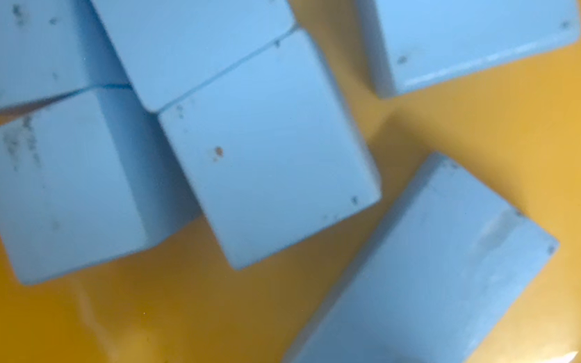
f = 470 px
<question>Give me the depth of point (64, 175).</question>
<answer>I'd estimate 8.9 centimetres.</answer>
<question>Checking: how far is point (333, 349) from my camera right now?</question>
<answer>Roughly 10.1 centimetres from the viewpoint.</answer>
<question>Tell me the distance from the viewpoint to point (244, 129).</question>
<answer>Its depth is about 8.2 centimetres.</answer>
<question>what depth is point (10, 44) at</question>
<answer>The depth is 8.6 centimetres.</answer>
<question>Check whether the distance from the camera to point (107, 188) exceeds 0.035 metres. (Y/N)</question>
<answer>Y</answer>
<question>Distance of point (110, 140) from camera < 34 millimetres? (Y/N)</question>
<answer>N</answer>
